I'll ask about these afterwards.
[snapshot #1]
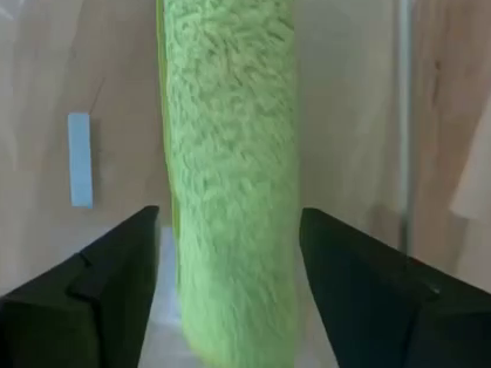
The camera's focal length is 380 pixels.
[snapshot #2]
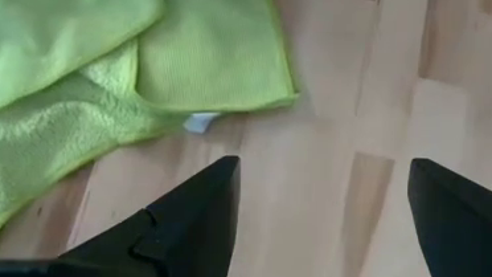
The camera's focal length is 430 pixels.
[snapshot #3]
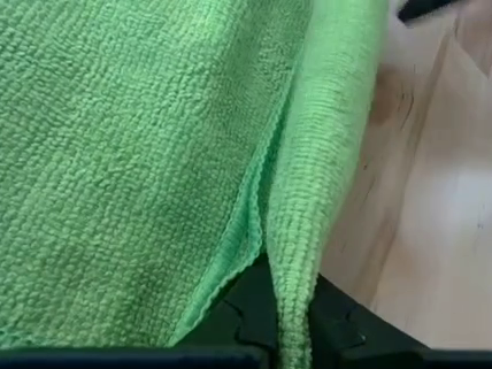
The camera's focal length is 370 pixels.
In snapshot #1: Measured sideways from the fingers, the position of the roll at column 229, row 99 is 0.002 meters to the left.
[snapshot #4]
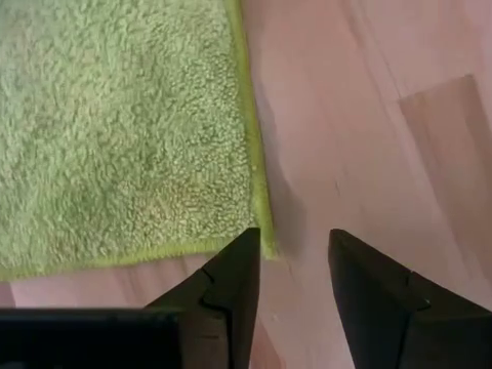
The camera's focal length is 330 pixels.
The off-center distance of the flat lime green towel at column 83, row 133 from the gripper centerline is 0.089 meters to the left.
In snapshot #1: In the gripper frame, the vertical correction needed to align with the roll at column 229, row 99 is 0.033 meters up.
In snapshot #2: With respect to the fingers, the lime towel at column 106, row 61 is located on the left.
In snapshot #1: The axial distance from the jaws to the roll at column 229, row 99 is 0.020 meters.
